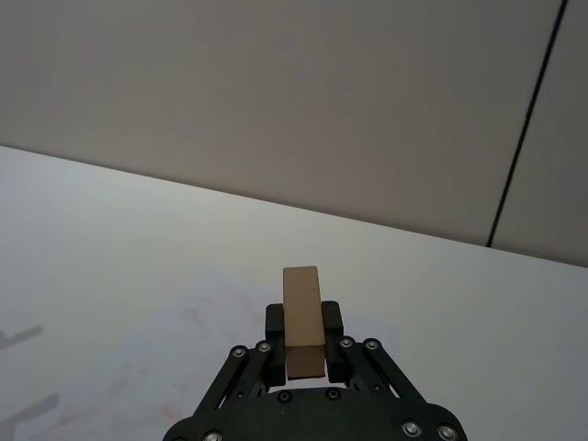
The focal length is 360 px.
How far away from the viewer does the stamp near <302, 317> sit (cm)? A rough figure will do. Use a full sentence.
The stamp near <302, 317> sits 17cm from the camera.
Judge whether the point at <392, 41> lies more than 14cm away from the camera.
Yes.
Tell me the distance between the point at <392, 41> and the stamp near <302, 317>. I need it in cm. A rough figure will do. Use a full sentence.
The real-world distance between the point at <392, 41> and the stamp near <302, 317> is approximately 31cm.
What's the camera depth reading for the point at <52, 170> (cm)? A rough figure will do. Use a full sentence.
From the lens, the point at <52, 170> is about 61cm away.
